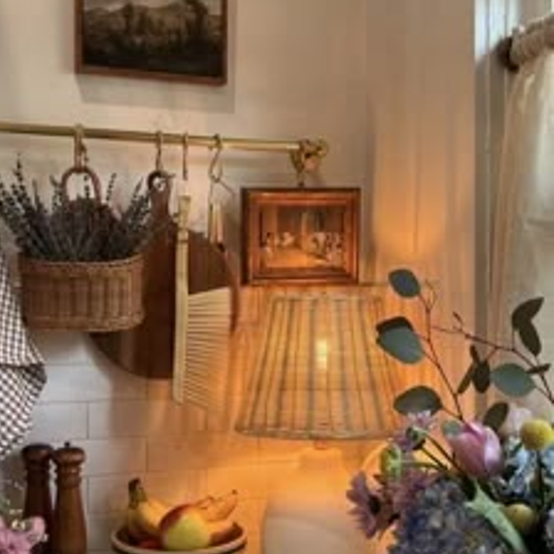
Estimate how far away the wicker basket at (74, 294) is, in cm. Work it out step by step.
Opposite edges: (20, 296), (143, 294)
True size across the view ≈ 17.1 cm
Apparent size = sqrt((143 - 20)^2 + (296 - 294)^2) = 123 px
Focal length ≈ 990 px
Distance from the camera = focal length * true size / apparent size = 990 * 17.1 / 123 = 137.6 cm
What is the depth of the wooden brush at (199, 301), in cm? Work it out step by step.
Opposite edges: (188, 196), (184, 403)
True size across the view ≈ 32.3 cm
Apparent size = sqrt((188 - 184)^2 + (403 - 196)^2) = 207 px
Distance from the camera = focal length * true size / apparent size = 990 * 32.3 / 207 = 154.5 cm
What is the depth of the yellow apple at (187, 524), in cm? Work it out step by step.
Opposite edges: (158, 531), (211, 531)
True size across the view ≈ 7.5 cm
Apparent size = 211 - 158 = 53 px
Distance from the camera = focal length * true size / apparent size = 990 * 7.5 / 53 = 140.1 cm
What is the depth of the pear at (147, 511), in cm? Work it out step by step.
Opposite edges: (139, 477), (139, 537)
True size across the view ≈ 9.0 cm
Apparent size = 537 - 477 = 60 px
Distance from the camera = focal length * true size / apparent size = 990 * 9.0 / 60 = 148.5 cm
